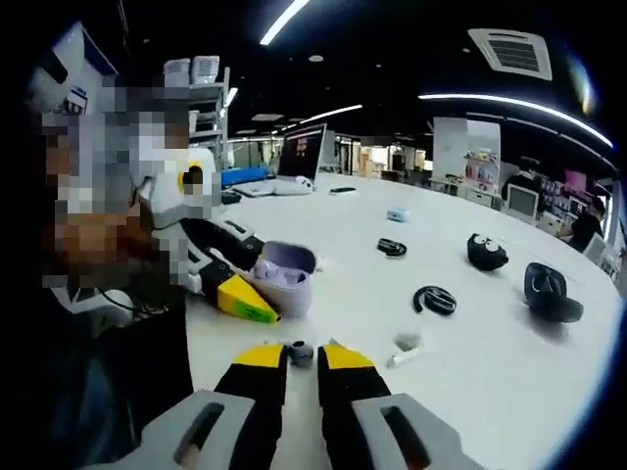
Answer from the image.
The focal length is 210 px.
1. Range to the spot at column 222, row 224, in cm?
18.7 cm.
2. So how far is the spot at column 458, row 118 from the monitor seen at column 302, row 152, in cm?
513.1 cm.
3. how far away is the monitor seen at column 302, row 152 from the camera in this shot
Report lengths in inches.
31.0 in.
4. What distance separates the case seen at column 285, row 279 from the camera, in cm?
14.5 cm.
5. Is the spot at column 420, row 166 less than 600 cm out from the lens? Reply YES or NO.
YES.
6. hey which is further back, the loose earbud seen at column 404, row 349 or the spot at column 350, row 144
The spot at column 350, row 144.
